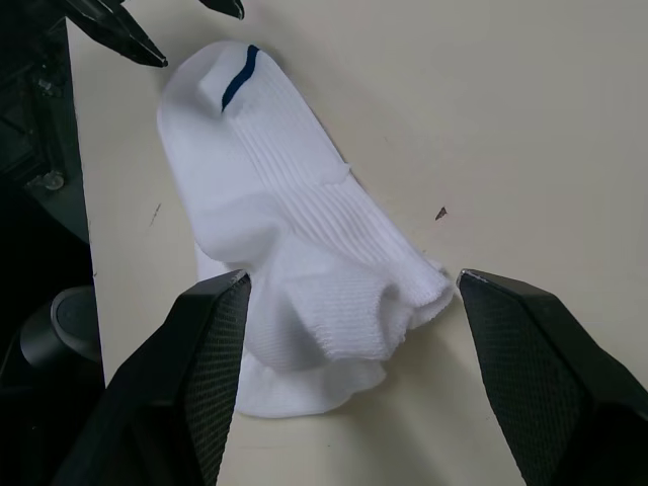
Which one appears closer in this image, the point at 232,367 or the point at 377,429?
the point at 232,367

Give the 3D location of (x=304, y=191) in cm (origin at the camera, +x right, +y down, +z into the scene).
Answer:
(-0.9, -2.3, 18.5)

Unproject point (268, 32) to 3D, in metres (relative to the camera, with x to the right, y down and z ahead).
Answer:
(-0.037, -0.142, 0.269)

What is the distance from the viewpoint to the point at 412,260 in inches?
5.85

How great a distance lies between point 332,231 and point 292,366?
2.26 inches

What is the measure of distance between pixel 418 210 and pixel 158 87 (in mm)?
216

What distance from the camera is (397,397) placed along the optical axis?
0.13 m

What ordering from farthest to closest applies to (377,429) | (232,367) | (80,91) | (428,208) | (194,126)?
(80,91) > (194,126) > (428,208) > (377,429) > (232,367)

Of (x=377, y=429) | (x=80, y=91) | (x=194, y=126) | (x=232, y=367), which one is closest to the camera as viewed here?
(x=232, y=367)

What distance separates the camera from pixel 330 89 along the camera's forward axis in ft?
0.72

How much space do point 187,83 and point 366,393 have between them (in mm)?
205

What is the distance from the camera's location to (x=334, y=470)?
4.97 inches

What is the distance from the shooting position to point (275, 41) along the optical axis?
0.859 ft

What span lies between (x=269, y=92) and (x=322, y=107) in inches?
1.33

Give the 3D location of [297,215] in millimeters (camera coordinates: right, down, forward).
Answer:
(-11, -11, 175)

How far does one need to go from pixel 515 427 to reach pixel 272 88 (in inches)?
8.04

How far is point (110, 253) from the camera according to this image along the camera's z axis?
0.21 metres

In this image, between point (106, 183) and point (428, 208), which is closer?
point (428, 208)

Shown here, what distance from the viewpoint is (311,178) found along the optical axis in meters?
0.19

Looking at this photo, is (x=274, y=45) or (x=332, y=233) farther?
(x=274, y=45)

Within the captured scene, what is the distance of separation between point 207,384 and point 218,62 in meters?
0.22

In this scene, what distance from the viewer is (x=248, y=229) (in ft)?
0.54

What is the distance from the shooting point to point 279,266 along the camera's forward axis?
149 mm
